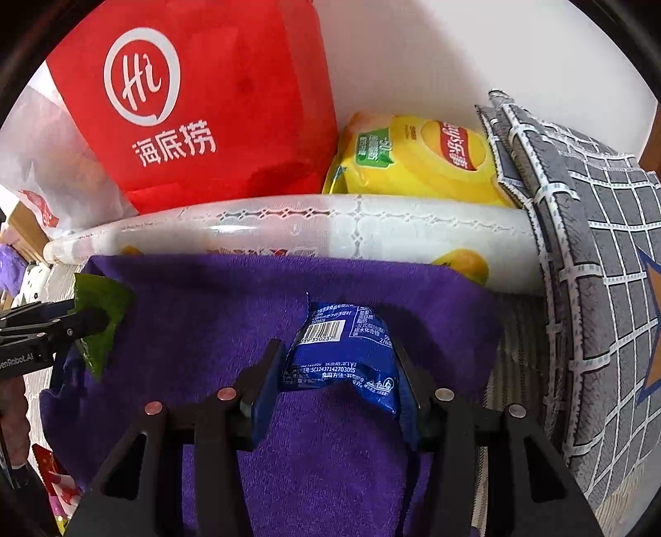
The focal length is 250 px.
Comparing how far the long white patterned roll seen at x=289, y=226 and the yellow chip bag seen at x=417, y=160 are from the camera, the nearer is the long white patterned roll.
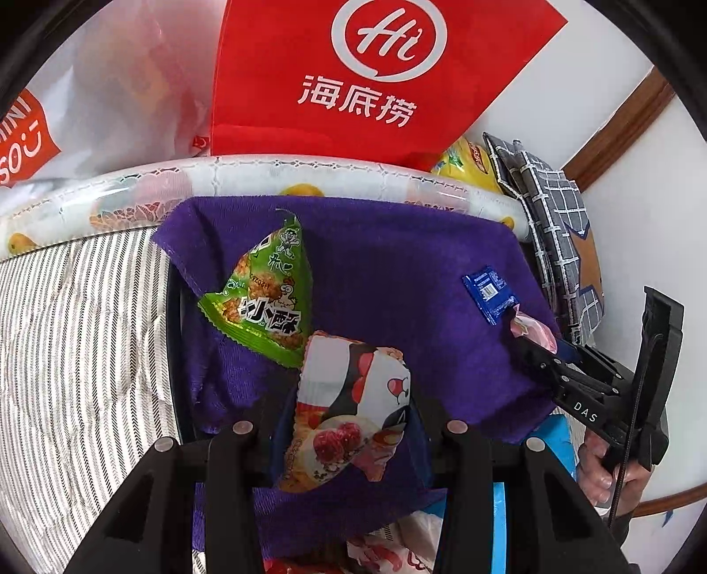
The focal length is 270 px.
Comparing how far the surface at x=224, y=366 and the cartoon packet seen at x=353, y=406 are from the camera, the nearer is the cartoon packet seen at x=353, y=406.
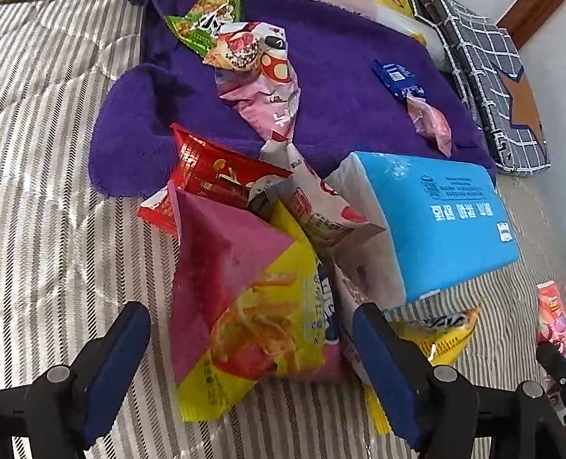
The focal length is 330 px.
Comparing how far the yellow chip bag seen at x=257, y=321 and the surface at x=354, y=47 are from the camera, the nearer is the yellow chip bag seen at x=257, y=321.
